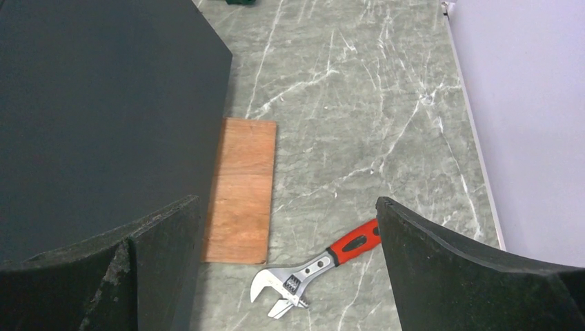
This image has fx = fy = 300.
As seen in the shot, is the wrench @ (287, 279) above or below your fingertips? below
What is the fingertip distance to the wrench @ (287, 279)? 29.8 centimeters
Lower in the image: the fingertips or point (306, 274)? point (306, 274)
